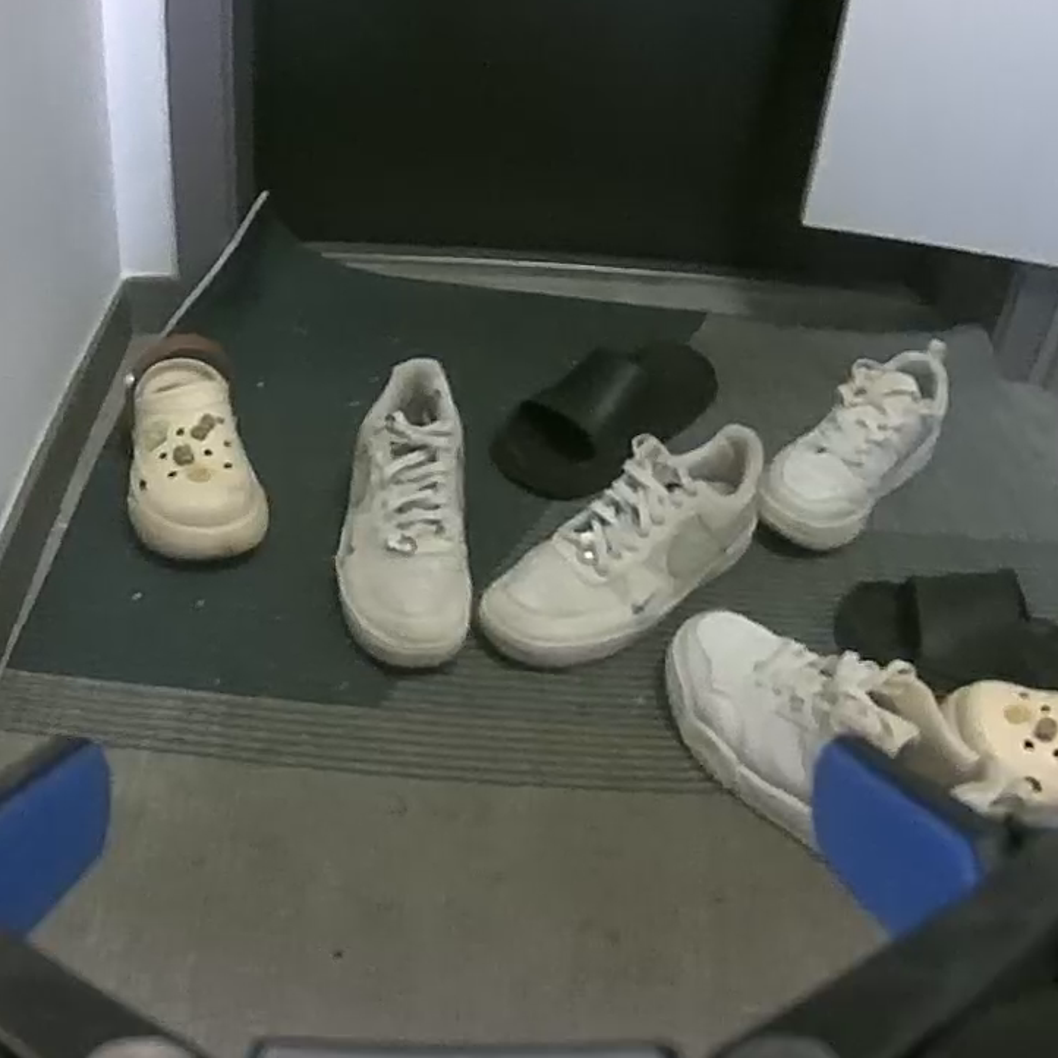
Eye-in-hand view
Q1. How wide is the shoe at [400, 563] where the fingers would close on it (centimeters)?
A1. 9.3 cm

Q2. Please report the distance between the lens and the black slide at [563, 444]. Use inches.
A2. 39.0 in

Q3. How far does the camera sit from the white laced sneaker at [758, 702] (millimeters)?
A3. 717 mm

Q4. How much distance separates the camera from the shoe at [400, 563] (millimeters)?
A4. 798 mm

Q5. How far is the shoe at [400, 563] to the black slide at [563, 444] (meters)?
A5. 0.254 m

